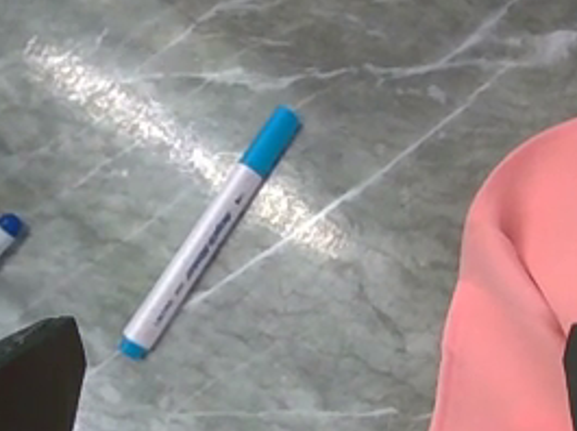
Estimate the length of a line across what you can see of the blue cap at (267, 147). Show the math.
True size ~ 2.9 cm
Edge pixels: (254, 168), (291, 112)
Size in the image = sqrt((291 - 254)**2 + (168 - 112)**2) = 67 px
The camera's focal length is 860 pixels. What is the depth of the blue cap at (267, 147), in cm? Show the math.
Distance = focal length * true size / size in the image = 860 * 2.9 / 67 = 37.2 cm
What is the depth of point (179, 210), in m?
0.370
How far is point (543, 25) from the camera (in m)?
0.368
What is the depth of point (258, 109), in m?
0.375
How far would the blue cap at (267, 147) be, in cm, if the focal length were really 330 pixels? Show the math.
Distance = focal length * true size / size in the image = 330 * 2.9 / 67 = 14.3 cm
